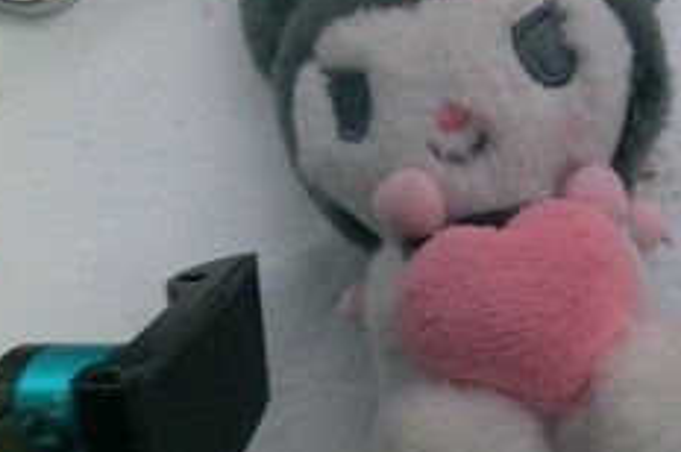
<question>Is the width of the pink heart at pixel (521,292) above 3 inches? Answer yes or no.</question>
<answer>No.</answer>
<question>If you measured straight from the pink heart at pixel (521,292) to the small plush toy at pixel (453,24) with a ruler, what would you get? Answer in a sentence.</question>
<answer>The distance of the pink heart at pixel (521,292) from the small plush toy at pixel (453,24) is about 1.5 inches.</answer>
<question>Looking at this photo, what's the depth of the pink heart at pixel (521,292)? Answer in a sentence.</question>
<answer>The range from the camera to the pink heart at pixel (521,292) is 2.9 inches.</answer>
